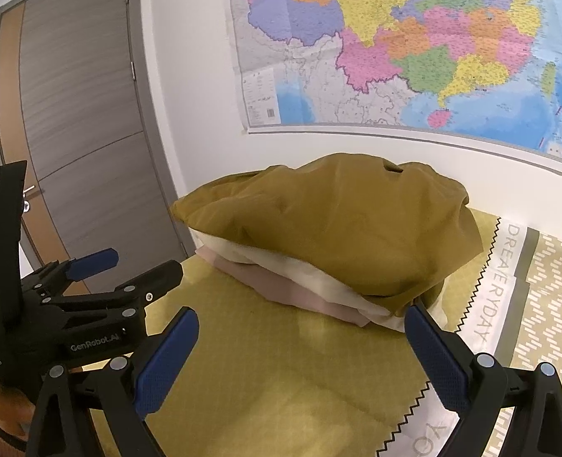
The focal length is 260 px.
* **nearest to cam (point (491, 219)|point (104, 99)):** point (491, 219)
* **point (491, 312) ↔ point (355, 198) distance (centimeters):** 18.1
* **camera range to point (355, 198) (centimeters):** 24.5
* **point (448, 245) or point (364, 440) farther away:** point (448, 245)
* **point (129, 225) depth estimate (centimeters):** 106.7
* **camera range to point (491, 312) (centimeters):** 17.3
